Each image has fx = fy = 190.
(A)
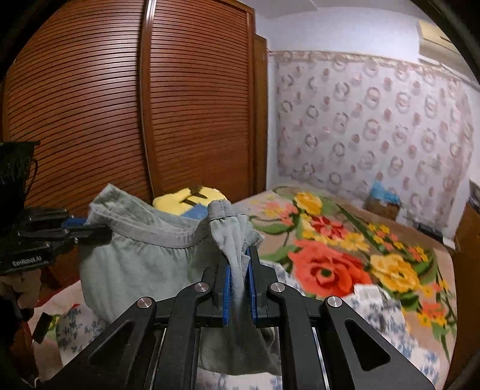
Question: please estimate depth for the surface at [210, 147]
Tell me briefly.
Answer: Depth: 0.989 meters.

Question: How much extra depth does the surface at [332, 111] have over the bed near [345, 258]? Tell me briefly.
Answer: 0.788 meters behind.

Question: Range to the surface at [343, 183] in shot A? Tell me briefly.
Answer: 1.684 meters.

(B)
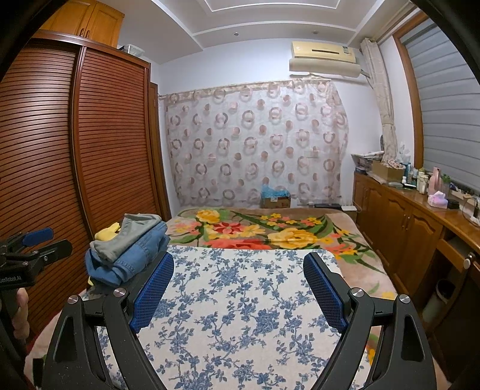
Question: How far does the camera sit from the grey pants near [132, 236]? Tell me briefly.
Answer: The grey pants near [132, 236] sits about 0.460 meters away.

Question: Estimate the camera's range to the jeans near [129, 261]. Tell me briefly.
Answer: Close to 0.414 meters.

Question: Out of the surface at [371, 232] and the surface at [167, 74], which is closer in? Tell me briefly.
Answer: The surface at [371, 232], it seems.

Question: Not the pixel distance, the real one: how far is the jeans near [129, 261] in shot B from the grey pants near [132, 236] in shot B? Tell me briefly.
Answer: It's about 0.074 meters.

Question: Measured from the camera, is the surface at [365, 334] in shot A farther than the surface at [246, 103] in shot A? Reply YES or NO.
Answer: NO

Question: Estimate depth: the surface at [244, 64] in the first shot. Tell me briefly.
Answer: Depth: 0.929 meters.

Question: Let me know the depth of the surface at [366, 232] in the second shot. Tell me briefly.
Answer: The surface at [366, 232] in the second shot sits about 1.593 meters away.

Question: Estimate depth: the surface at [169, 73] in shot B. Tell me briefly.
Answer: It's 2.009 meters away.

